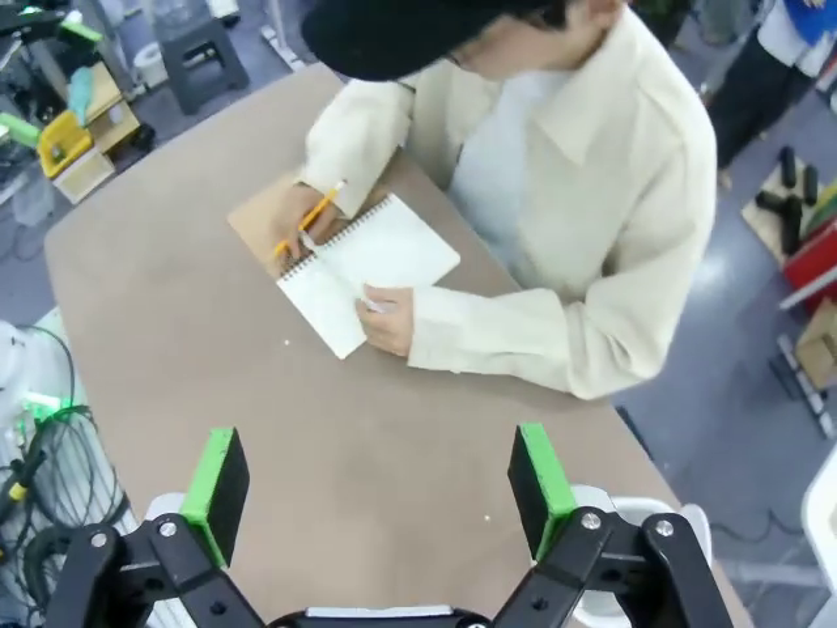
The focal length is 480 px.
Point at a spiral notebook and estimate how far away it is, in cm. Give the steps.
Location: (387, 249)
Opposite edges: (307, 322), (425, 224)
Size in pixels = sqrt((425 - 307)^2 + (322 - 224)^2) = 153 px
Real size ≈ 20.9 cm
Distance from the camera = focal length * real size / size in pixels = 480 * 20.9 / 153 = 65.6 cm
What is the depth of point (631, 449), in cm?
55.7
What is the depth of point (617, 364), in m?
0.52
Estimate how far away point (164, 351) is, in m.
0.58
